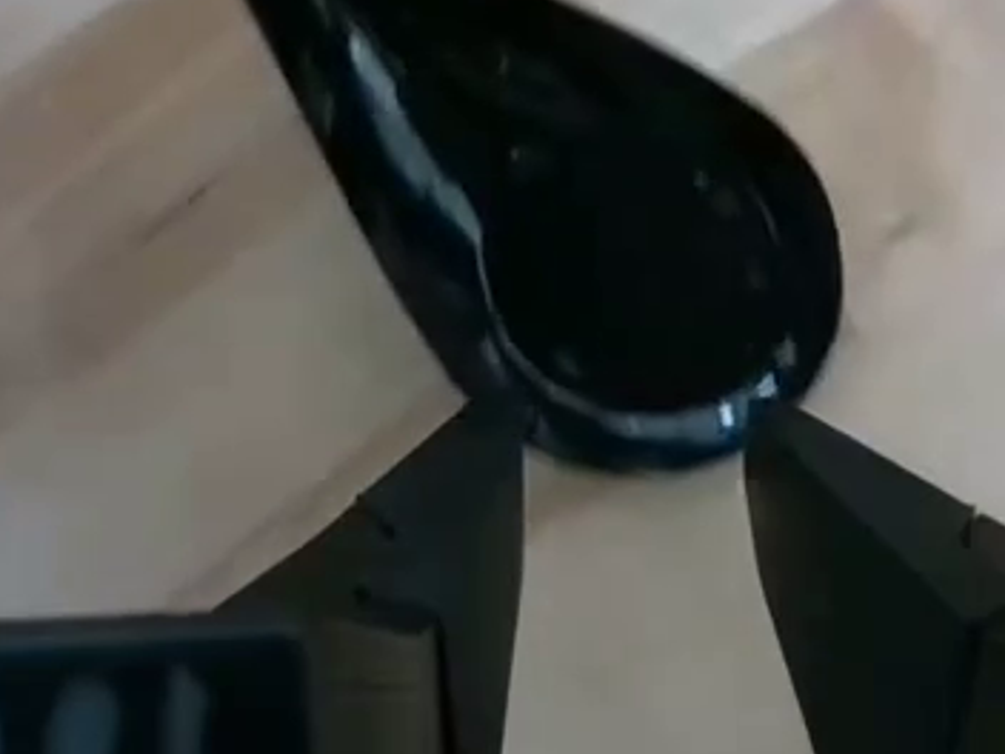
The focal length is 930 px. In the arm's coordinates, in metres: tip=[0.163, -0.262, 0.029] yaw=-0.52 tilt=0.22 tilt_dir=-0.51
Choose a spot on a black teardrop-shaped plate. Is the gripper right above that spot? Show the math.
Black teardrop-shaped plate: pixel (583, 204)
Where the gripper would land: (626, 397)
Error right in the picture ≈ -0.005 m
Error up in the picture ≈ 0.026 m
Picture right, in the arm's axes = (cos(yaw), sin(yaw)) = (cos(-0.52), sin(-0.52)) = (0.868, -0.497)
Picture up, in the arm's axes = (-sin(yaw), cos(yaw)) = (0.497, 0.868)
Move = error right × picture right + error up × picture up = -0.005 × (0.868, -0.497) + 0.026 × (0.497, 0.868) = (0.009, 0.025) m
New position = tip + move = (0.163, -0.262) + (0.009, 0.025) = (0.172, -0.237) m
Distance to move = √(0.009² + 0.025²) = 0.027 m
Lined up (within 0.02 m)? 0.027 ≥ 0.02, so no
